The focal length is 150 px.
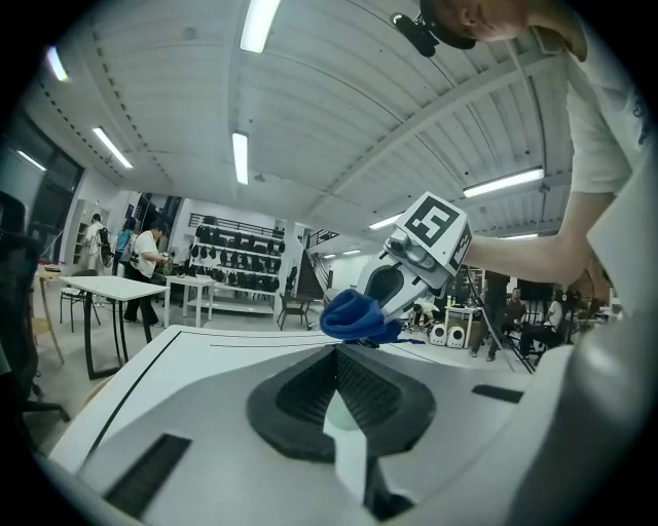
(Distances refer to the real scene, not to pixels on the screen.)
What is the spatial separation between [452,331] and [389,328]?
318.7 cm

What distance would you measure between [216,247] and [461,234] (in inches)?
141.44

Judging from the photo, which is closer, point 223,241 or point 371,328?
point 371,328

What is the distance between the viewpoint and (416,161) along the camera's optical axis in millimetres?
1776

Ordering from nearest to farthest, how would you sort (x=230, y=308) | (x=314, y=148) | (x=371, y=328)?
(x=371, y=328) → (x=314, y=148) → (x=230, y=308)

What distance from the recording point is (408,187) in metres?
2.363

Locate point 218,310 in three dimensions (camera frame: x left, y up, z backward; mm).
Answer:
(2436, -965, -2876)

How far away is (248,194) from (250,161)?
1.247 meters

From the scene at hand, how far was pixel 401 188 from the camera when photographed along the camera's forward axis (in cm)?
244.1

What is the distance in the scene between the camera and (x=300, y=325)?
309.3 cm

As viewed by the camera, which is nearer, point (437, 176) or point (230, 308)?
point (437, 176)

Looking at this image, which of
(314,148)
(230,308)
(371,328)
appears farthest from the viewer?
(230,308)

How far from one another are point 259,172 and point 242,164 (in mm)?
707

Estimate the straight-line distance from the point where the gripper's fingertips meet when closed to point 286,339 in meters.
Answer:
0.464

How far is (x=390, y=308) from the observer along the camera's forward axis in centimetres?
18.8

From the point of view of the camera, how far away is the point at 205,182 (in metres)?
2.613

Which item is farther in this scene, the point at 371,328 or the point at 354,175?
the point at 354,175

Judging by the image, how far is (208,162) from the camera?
2.040 meters

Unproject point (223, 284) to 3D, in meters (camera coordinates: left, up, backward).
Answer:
(2.196, -0.360, -2.808)

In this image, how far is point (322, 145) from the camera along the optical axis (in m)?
1.807

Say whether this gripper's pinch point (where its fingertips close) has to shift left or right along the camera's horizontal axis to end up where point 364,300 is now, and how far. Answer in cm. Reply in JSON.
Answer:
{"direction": "right", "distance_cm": 3.0}

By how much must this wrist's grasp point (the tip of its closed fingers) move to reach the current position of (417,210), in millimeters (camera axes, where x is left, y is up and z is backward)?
(-109, 129, -74)

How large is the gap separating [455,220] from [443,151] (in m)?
2.363

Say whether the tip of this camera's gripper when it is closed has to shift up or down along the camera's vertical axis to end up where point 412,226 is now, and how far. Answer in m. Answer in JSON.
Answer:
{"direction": "up", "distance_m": 0.106}

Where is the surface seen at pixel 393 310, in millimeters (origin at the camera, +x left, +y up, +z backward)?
(-80, -57, -186)

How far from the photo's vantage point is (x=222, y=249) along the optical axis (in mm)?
2798

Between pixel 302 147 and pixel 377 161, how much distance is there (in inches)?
42.16
